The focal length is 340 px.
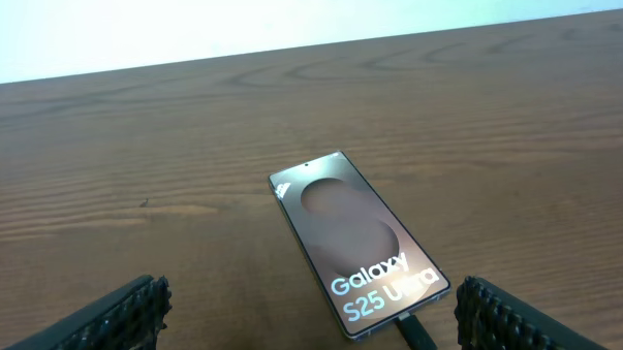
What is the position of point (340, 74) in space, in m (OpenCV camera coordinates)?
(0.041, -0.142, 0.476)

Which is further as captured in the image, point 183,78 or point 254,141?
point 183,78

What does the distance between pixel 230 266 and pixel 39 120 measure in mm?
373

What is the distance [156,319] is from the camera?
0.309ft

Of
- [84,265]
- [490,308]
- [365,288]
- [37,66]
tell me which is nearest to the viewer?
[490,308]

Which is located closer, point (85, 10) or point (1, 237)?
point (1, 237)

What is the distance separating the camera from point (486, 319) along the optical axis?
0.08 metres

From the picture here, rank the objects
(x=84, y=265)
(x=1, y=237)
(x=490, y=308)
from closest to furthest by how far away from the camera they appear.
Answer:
(x=490, y=308) < (x=84, y=265) < (x=1, y=237)

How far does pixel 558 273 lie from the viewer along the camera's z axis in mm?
227

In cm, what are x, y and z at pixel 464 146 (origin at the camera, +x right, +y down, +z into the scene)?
(15.4, -2.9, 33.7)

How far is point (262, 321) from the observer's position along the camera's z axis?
215 millimetres

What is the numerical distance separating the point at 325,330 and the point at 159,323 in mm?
134

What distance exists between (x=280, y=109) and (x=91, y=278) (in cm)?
26.0

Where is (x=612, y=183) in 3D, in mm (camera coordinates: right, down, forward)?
(261, 7, 287)

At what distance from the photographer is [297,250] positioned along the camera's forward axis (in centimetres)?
25.5

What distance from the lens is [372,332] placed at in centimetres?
20.4

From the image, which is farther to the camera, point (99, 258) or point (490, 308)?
point (99, 258)

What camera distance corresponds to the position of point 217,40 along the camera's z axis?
0.54 metres

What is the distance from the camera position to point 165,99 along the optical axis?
1.483 ft

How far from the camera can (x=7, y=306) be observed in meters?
0.23

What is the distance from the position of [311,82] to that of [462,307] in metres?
0.41

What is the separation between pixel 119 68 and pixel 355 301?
539 millimetres

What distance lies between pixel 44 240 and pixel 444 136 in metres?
0.38
